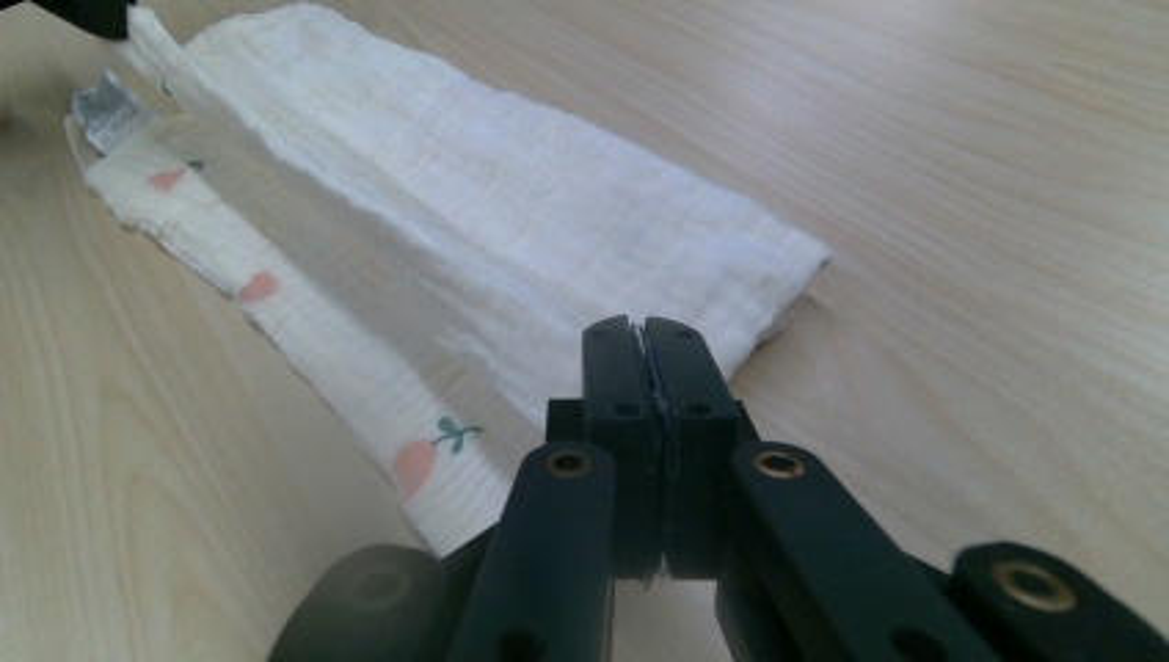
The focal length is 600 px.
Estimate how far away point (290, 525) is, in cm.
16.1
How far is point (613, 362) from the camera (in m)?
0.092
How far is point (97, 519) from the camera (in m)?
0.169
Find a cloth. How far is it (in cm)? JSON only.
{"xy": [423, 224], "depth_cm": 20.7}
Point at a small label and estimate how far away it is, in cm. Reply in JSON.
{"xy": [111, 114], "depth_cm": 29.9}
